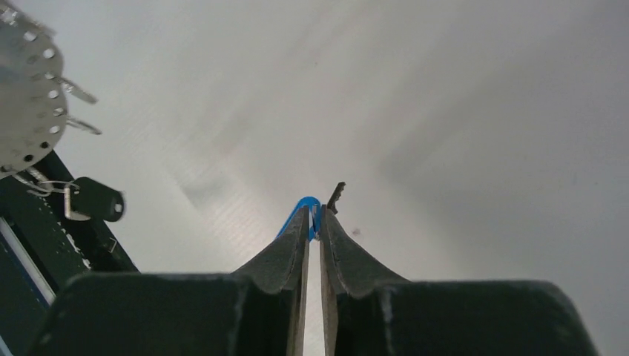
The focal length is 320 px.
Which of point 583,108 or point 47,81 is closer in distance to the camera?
point 47,81

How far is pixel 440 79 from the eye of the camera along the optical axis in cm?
23.1

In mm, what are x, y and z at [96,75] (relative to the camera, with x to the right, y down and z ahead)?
(-201, -94, 288)

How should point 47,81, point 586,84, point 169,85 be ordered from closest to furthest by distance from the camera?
1. point 47,81
2. point 586,84
3. point 169,85

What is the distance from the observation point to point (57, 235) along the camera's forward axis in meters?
0.292

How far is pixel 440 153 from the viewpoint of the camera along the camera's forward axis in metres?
0.231

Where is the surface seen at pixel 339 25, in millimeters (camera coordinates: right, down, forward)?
(17, -117, 245)

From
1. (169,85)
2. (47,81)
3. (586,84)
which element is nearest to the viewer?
(47,81)

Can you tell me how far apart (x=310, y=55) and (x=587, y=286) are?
0.836 feet

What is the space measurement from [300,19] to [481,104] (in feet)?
0.493

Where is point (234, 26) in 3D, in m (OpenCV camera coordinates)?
(-0.068, -0.125, 0.261)

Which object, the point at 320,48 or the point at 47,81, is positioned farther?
the point at 320,48

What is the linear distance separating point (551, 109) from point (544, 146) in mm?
26

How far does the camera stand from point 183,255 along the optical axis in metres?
0.271

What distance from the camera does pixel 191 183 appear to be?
269 mm

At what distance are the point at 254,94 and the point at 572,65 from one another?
0.229m

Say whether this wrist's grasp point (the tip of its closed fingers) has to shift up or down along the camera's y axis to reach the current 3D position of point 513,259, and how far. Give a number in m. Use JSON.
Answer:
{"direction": "down", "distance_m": 0.040}

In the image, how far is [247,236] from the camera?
0.260 metres

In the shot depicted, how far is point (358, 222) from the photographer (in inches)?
9.54

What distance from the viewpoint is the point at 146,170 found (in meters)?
0.278

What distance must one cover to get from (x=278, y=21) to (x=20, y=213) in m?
0.300

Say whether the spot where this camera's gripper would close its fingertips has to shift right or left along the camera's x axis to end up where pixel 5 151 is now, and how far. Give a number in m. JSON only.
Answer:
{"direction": "left", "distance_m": 0.107}

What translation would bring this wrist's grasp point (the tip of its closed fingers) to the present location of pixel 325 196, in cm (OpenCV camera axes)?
(0.8, -0.3, 9.8)

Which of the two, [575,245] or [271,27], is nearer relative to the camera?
[575,245]

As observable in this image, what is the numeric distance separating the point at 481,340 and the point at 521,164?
0.232 m

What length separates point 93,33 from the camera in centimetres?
28.8

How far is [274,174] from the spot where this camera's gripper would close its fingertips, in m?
0.112
